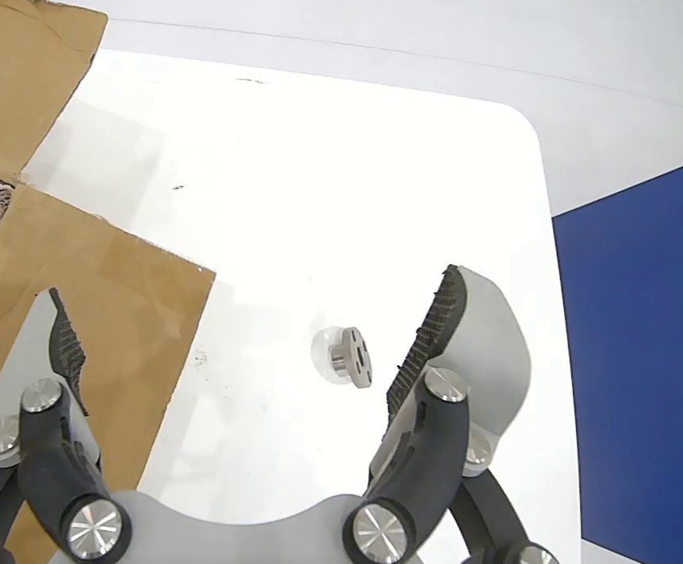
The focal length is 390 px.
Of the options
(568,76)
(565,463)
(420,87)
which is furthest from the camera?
(568,76)

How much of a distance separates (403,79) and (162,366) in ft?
4.196

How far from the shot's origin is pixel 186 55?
99.9 centimetres

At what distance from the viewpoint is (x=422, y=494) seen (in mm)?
71

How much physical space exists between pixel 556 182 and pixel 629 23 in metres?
0.941

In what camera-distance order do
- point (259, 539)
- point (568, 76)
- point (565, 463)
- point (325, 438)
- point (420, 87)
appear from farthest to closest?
point (568, 76) → point (420, 87) → point (565, 463) → point (325, 438) → point (259, 539)

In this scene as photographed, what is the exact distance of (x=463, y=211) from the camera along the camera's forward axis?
0.467 metres

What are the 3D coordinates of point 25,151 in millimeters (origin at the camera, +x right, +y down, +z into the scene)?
(-169, -69, 173)

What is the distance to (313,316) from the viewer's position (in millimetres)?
382

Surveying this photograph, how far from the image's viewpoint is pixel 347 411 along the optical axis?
37.9 cm

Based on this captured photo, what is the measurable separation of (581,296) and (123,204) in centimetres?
79.4

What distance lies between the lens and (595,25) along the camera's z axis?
167.2 centimetres

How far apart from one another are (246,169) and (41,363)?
327mm

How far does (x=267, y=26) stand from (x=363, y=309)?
3.577 feet

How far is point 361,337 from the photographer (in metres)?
0.384

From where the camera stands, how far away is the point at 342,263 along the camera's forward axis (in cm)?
40.3

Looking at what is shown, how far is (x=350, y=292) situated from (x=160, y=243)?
19.1 cm

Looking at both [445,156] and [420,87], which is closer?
[445,156]

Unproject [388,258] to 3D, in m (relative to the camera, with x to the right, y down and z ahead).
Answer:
(0.041, -0.022, 0.423)

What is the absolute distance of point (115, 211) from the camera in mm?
327

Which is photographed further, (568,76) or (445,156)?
(568,76)

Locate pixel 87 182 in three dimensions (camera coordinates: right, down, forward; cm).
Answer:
(-24.0, -9.2, 32.1)
